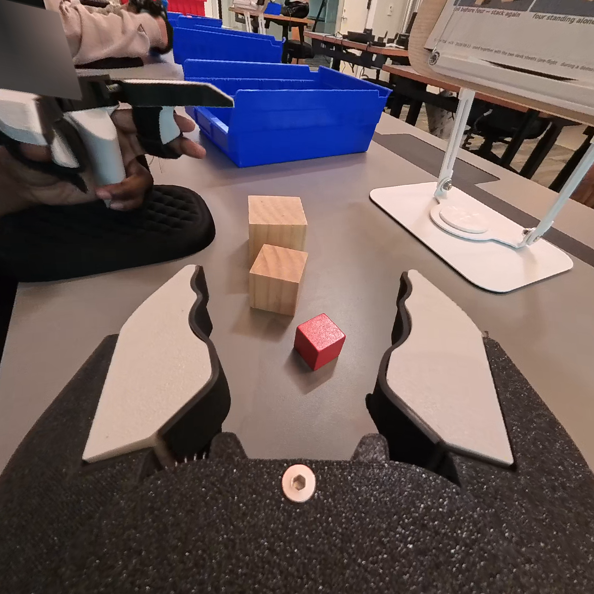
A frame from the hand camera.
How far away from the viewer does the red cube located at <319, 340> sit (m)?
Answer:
Around 0.193 m.
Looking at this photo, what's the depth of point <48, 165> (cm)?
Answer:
Roughly 18.2 cm.
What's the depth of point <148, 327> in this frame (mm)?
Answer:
About 89 mm from the camera.
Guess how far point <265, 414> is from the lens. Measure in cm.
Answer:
About 18.1 cm from the camera.
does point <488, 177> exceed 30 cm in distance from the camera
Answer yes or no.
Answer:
yes
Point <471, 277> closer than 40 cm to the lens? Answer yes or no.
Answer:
yes
